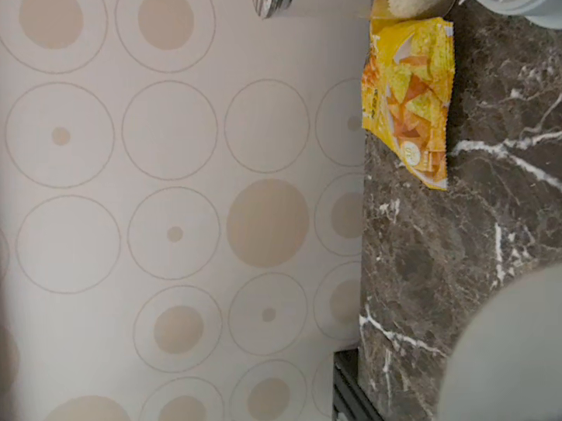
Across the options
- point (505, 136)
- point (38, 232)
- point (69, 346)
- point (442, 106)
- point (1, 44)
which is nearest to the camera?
point (505, 136)

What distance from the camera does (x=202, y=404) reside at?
0.68m

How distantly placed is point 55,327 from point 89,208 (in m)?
0.13

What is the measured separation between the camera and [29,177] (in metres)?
0.54

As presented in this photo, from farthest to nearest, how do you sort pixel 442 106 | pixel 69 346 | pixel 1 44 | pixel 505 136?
pixel 69 346, pixel 1 44, pixel 442 106, pixel 505 136

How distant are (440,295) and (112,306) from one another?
0.36m

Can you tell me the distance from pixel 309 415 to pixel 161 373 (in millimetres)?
213

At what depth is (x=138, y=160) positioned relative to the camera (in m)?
0.57

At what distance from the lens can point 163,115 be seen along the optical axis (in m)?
0.57

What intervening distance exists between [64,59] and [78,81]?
0.079 feet

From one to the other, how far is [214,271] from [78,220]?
163 mm

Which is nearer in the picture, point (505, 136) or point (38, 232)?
point (505, 136)

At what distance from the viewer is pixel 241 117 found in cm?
59.2

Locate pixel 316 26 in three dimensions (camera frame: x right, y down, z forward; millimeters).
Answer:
(41, -201, 588)

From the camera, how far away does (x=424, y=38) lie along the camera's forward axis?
15.21 inches

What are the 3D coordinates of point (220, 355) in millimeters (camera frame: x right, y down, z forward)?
(-74, 163, 666)

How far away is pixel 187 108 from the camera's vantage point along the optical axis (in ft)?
1.88

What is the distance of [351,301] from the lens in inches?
27.66

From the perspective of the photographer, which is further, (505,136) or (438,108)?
(438,108)

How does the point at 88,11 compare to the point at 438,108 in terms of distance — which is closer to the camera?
the point at 438,108

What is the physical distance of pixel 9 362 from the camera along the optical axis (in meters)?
0.59

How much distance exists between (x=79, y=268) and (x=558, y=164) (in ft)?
1.58

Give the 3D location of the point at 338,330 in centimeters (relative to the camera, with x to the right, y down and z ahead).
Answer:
(7.7, 14.4, 70.8)
